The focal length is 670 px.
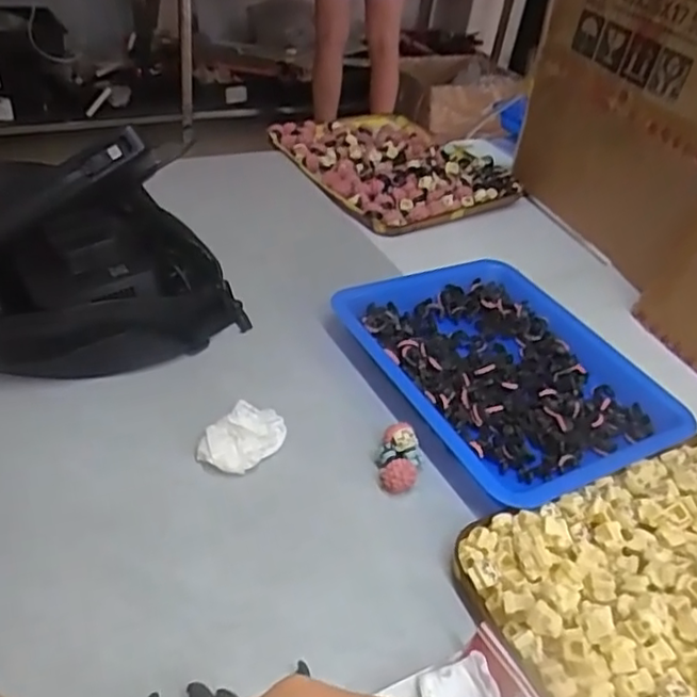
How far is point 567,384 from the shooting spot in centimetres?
46.6

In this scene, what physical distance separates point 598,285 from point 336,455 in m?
0.35

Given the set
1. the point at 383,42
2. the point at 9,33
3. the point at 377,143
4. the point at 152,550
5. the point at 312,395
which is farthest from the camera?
the point at 383,42

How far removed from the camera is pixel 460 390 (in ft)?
1.46

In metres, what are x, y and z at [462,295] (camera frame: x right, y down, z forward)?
(0.091, -0.042, 0.538)

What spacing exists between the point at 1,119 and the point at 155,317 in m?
2.04

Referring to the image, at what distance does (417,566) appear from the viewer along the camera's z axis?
356 millimetres

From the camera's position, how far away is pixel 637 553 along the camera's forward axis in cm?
35.9

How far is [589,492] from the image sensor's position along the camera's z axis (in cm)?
38.2

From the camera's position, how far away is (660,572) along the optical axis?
34.2cm

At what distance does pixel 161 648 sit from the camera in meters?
0.30

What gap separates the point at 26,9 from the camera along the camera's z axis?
2106 mm

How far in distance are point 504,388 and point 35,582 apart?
30.1cm

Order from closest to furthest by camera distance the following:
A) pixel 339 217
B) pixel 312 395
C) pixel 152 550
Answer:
pixel 152 550, pixel 312 395, pixel 339 217

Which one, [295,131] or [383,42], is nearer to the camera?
[295,131]

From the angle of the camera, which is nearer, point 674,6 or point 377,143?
point 674,6

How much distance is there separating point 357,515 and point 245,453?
0.07 m

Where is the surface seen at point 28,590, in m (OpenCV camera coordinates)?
(-0.151, 0.114, 0.316)

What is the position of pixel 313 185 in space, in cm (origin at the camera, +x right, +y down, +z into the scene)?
(-3.4, -16.1, 66.8)

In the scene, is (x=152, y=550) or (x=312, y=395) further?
(x=312, y=395)

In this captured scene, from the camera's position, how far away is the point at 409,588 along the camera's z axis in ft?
1.13

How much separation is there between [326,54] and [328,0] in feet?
0.63

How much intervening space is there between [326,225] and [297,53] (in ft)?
6.97
